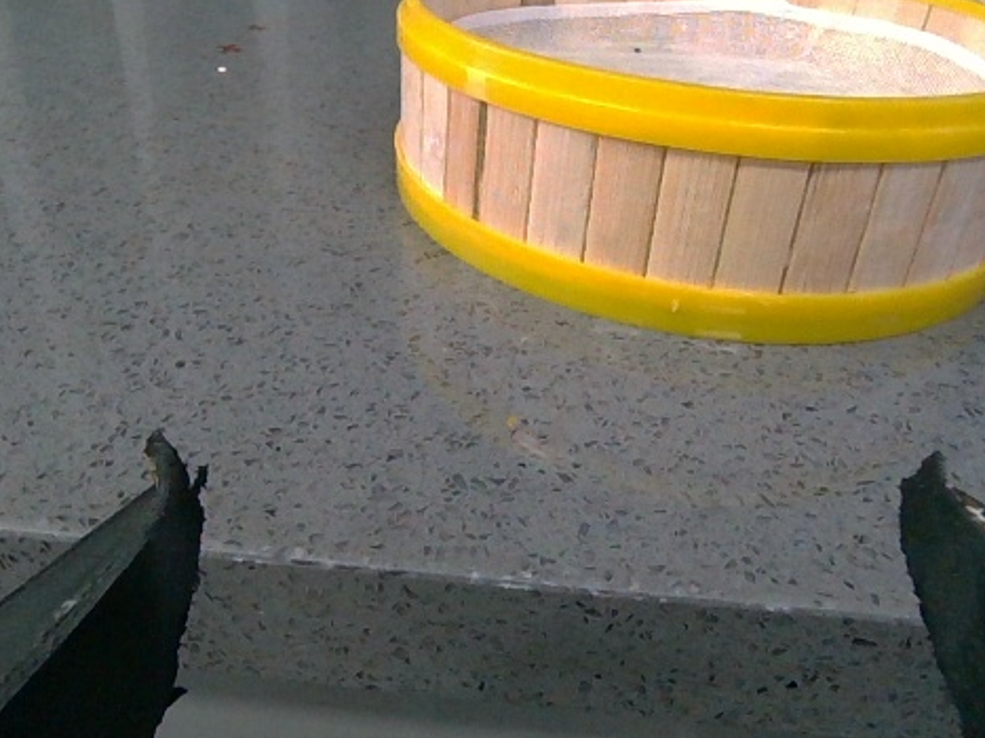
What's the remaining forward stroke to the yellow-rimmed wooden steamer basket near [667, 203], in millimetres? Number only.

125

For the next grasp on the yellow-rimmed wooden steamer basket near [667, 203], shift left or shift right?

right

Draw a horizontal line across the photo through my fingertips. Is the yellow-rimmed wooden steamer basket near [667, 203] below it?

no

